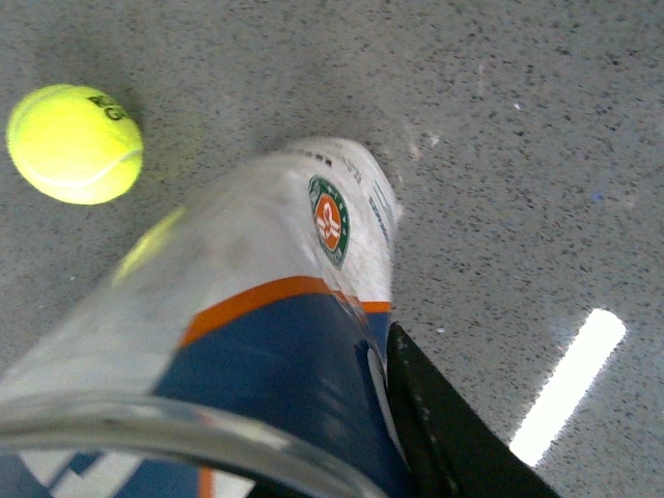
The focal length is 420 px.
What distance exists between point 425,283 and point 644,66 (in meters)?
0.15

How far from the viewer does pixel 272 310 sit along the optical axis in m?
0.07

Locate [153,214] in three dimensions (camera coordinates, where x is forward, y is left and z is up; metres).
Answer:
(0.288, 0.125, 0.029)

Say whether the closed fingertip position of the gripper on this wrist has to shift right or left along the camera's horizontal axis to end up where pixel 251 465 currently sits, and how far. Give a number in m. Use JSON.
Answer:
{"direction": "left", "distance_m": 0.019}

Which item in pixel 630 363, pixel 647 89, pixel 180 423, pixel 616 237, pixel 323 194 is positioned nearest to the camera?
pixel 180 423

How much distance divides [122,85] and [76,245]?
0.13 meters

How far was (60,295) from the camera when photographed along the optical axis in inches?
13.44

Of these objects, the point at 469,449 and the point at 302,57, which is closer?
the point at 469,449

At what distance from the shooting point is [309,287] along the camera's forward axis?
0.279ft

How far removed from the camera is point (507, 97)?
0.675 feet

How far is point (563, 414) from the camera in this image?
0.26 metres

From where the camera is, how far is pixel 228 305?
0.232 ft

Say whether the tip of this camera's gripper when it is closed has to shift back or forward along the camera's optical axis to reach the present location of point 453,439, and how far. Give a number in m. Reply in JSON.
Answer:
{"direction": "back", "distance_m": 0.037}

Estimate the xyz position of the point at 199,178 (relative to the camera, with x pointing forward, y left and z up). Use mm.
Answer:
(269, 86, 50)

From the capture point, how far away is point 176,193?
27.7 centimetres

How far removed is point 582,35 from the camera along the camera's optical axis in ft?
0.62

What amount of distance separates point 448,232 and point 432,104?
7.1 cm

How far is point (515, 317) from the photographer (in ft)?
0.80

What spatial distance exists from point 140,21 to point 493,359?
0.29 meters

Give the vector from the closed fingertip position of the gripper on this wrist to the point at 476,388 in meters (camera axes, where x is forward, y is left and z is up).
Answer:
(0.164, -0.085, -0.065)

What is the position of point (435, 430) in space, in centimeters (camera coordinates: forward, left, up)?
(6.6, -1.7, -2.8)

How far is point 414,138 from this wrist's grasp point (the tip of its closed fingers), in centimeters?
15.3

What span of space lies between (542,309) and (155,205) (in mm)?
256

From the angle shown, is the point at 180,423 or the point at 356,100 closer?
the point at 180,423

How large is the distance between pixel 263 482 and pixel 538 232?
21.2 centimetres

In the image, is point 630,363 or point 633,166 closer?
point 633,166

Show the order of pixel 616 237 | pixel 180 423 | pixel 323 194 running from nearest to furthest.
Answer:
pixel 180 423 < pixel 323 194 < pixel 616 237
